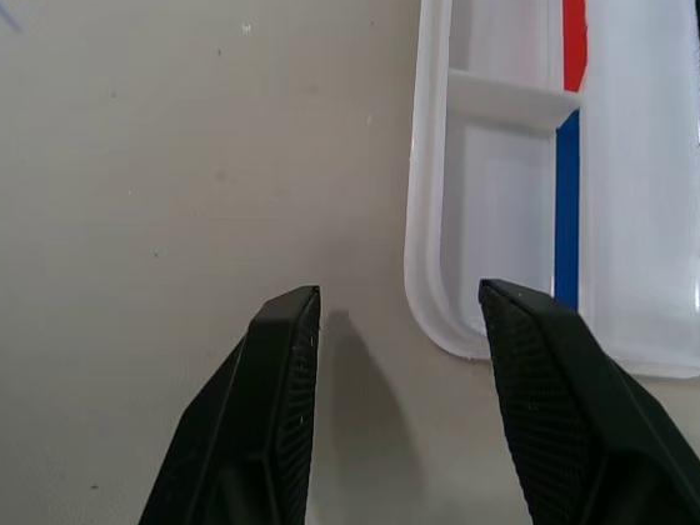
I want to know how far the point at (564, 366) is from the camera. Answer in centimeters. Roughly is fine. About 7cm
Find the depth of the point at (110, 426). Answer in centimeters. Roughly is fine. About 10cm
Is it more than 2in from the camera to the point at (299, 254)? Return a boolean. True
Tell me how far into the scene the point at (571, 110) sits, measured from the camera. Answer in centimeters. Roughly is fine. About 13cm
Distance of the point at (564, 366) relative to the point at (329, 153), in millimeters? About 79mm
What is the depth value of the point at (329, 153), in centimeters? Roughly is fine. About 12cm
